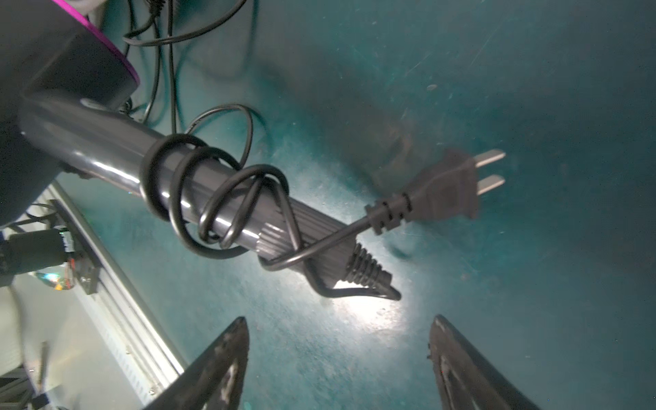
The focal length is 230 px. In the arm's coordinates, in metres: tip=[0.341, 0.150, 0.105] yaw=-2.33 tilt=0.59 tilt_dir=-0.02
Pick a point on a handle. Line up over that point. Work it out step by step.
Handle: at (106, 142)
Going straight down, the gripper lands at: (387, 264)
Offset right in the picture ≈ -0.108 m
Offset up in the picture ≈ 0.076 m
Picture right, in the arm's axes = (cos(yaw), sin(yaw)) = (cos(-2.33), sin(-2.33)) = (-0.688, -0.725)
Picture up, in the arm's axes = (-sin(yaw), cos(yaw)) = (0.725, -0.688)
Move = offset right × picture right + offset up × picture up = -0.108 × (-0.688, -0.725) + 0.076 × (0.725, -0.688) = (0.129, 0.026) m
New position = tip + move = (0.341, 0.150) + (0.129, 0.026) = (0.470, 0.176) m
Distance to move = √(0.129² + 0.026²) = 0.132 m
Lined up already (within 0.02 m)? 0.132 ≥ 0.02, so no
